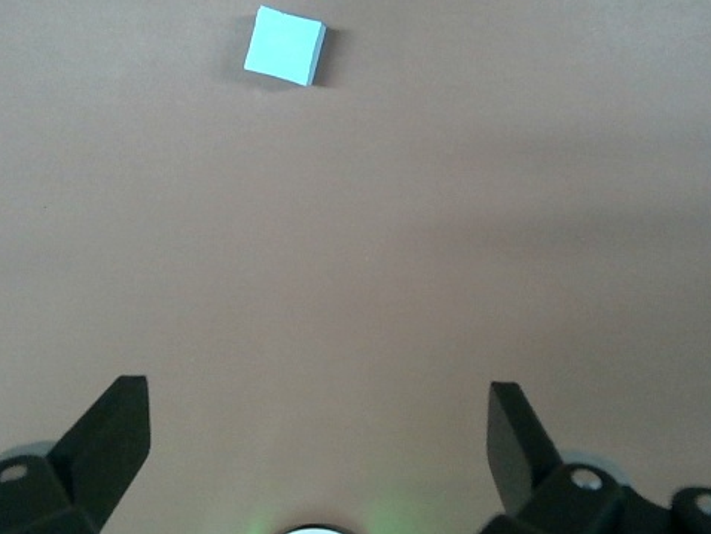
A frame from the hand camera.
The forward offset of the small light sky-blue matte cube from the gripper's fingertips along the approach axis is 38.3 centimetres.
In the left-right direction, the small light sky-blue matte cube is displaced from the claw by 5.4 centimetres to the left.
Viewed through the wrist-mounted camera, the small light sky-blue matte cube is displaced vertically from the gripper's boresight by 17.3 centimetres up.
